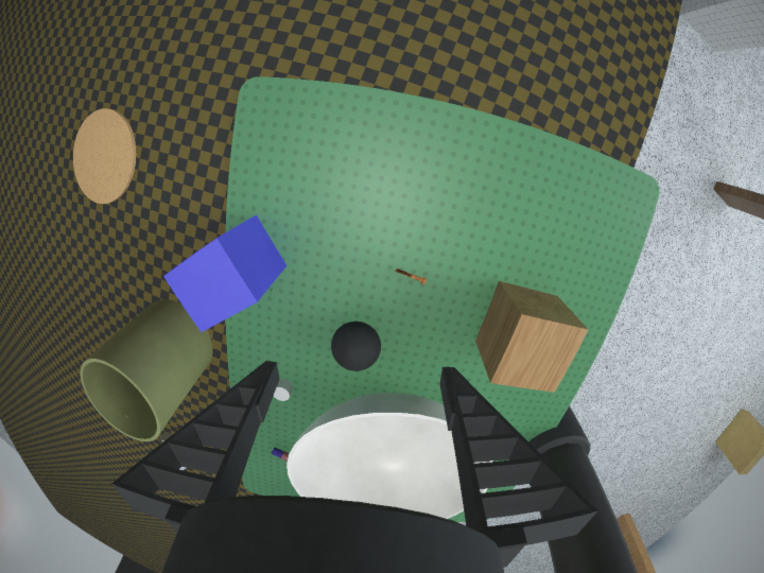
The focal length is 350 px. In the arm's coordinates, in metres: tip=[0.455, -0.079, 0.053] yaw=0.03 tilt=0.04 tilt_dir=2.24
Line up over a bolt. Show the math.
Bolt: pixel (412, 276)
Where the gripper would land: (374, 266)
Offset right in the image ≈ 0.029 m
Offset up in the image ≈ -0.005 m
Image right, in the arm's axes = (cos(yaw), sin(yaw)) = (cos(0.03), sin(0.03)) = (1.000, 0.030)
Image up, in the arm's axes = (-sin(yaw), cos(yaw)) = (-0.030, 1.000)
Move = offset right × image right + offset up × image up = 0.029 × (1.000, 0.030) + (-0.005) × (-0.030, 1.000) = (0.029, -0.004) m
Goal = tip + move = (0.455, -0.079) + (0.029, -0.004) = (0.484, -0.083) m
Length of the move = √(0.029² + (-0.004)²) = 0.029 m
Lined up already (within 0.02 m)? 0.029 ≥ 0.02, so no
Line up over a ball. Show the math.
Ball: pixel (356, 346)
Where the gripper would land: (374, 266)
Offset right in the image ≈ -0.011 m
Offset up in the image ≈ -0.049 m
Image right, in the arm's axes = (cos(yaw), sin(yaw)) = (cos(0.03), sin(0.03)) = (1.000, 0.030)
Image up, in the arm's axes = (-sin(yaw), cos(yaw)) = (-0.030, 1.000)
Move = offset right × image right + offset up × image up = -0.011 × (1.000, 0.030) + (-0.049) × (-0.030, 1.000) = (-0.010, -0.049) m
Goal = tip + move = (0.455, -0.079) + (-0.010, -0.049) = (0.445, -0.128) m
Length of the move = √((-0.010)² + (-0.049)²) = 0.050 m
Lined up already (within 0.02 m)? 0.050 ≥ 0.02, so no
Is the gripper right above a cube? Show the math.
Cube: pixel (528, 337)
Where the gripper would land: (374, 266)
Offset right in the image ≈ 0.108 m
Offset up in the image ≈ -0.025 m
Image right, in the arm's axes = (cos(yaw), sin(yaw)) = (cos(0.03), sin(0.03)) = (1.000, 0.030)
Image up, in the arm's axes = (-sin(yaw), cos(yaw)) = (-0.030, 1.000)
Move = offset right × image right + offset up × image up = 0.108 × (1.000, 0.030) + (-0.025) × (-0.030, 1.000) = (0.109, -0.022) m
Goal = tip + move = (0.455, -0.079) + (0.109, -0.022) = (0.564, -0.101) m
Length of the move = √(0.109² + (-0.022)²) = 0.111 m
Lined up (within 0.02 m)? 0.111 ≥ 0.02, so no
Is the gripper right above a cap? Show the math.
Cap: pixel (283, 389)
Where the gripper would land: (374, 266)
Offset right in the image ≈ -0.083 m
Offset up in the image ≈ -0.119 m
Image right, in the arm's axes = (cos(yaw), sin(yaw)) = (cos(0.03), sin(0.03)) = (1.000, 0.030)
Image up, in the arm's axes = (-sin(yaw), cos(yaw)) = (-0.030, 1.000)
Move = offset right × image right + offset up × image up = -0.083 × (1.000, 0.030) + (-0.119) × (-0.030, 1.000) = (-0.079, -0.121) m
Goal = tip + move = (0.455, -0.079) + (-0.079, -0.121) = (0.376, -0.200) m
Length of the move = √((-0.079)² + (-0.121)²) = 0.145 m
Lined up (within 0.02 m)? 0.145 ≥ 0.02, so no
